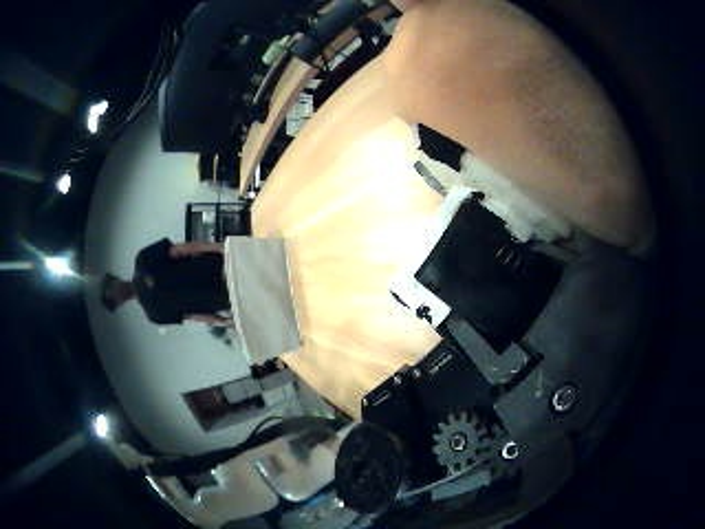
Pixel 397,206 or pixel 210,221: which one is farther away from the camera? Pixel 210,221
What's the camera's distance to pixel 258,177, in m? 1.86 meters
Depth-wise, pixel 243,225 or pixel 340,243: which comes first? Pixel 340,243
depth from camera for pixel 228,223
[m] 2.24 meters
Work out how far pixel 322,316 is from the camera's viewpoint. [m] 0.35 meters
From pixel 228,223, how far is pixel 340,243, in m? 2.84 meters
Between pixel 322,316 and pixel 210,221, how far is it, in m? 2.60 meters
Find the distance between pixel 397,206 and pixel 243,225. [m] 2.89 meters
